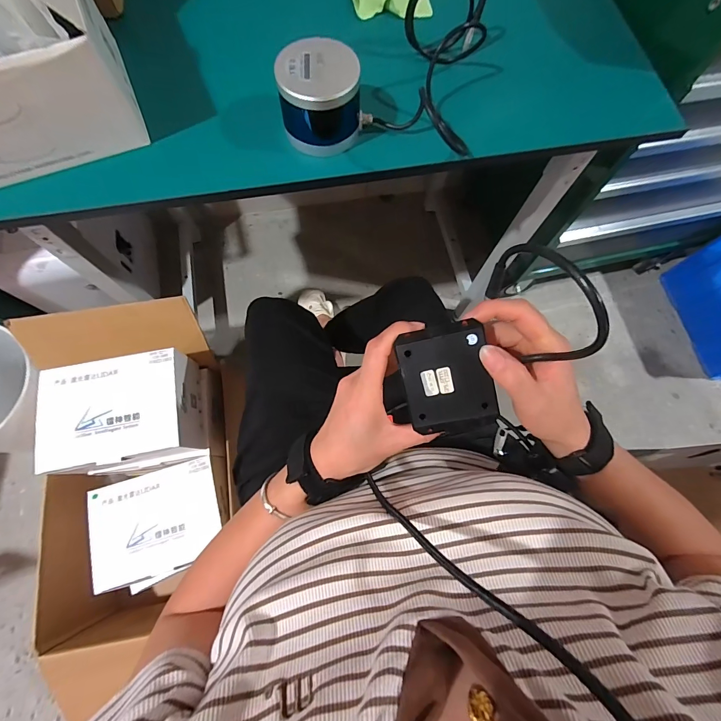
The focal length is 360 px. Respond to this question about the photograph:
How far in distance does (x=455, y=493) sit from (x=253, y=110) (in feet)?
1.799

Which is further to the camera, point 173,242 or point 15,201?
point 173,242

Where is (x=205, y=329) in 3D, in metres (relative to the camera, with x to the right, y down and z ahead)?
(-0.494, -0.099, 1.160)

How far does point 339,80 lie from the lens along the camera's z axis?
1.383 feet

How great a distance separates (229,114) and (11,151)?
25.5cm

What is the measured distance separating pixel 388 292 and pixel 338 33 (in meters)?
0.438

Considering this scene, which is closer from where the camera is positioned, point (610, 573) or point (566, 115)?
point (610, 573)

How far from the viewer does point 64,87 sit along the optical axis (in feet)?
1.277

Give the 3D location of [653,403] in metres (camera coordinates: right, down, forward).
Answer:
(0.943, 0.139, 1.170)

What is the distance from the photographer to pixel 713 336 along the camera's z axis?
3.887 feet

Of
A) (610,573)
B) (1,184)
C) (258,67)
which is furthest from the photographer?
(258,67)

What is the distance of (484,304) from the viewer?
269 millimetres

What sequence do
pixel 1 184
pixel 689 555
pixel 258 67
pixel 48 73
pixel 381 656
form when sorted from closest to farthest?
pixel 381 656 < pixel 689 555 < pixel 48 73 < pixel 1 184 < pixel 258 67

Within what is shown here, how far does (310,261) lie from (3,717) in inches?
57.51

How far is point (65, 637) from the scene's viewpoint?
77.5 cm

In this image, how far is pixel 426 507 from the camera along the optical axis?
0.257 metres

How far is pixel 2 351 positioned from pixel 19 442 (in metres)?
0.340

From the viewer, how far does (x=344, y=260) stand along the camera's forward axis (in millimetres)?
1291

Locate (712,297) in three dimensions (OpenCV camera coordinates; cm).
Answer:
(112.5, -20.0, 116.3)

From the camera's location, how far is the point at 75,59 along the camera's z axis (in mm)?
374

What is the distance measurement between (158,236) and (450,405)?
4.180ft

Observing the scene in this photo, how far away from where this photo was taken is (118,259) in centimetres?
99.0

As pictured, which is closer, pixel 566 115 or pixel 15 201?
pixel 15 201
